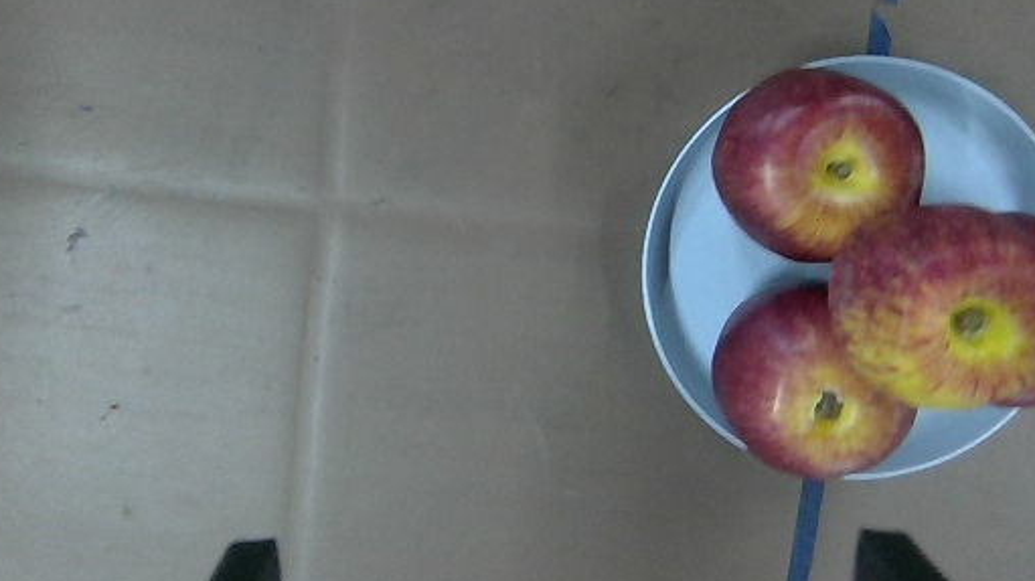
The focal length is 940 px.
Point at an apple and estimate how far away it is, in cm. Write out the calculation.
Pixel: (819, 152)
Edges: (729, 212), (900, 103)
Span in the image = sqrt((900 - 729)^2 + (212 - 103)^2) = 203 px
Physical span ≈ 7.4 cm
Depth = focal length * physical span / span in the image = 940 * 7.4 / 203 = 34.3 cm
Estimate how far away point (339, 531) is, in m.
0.446
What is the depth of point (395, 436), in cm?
44.0
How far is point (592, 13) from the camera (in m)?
0.417
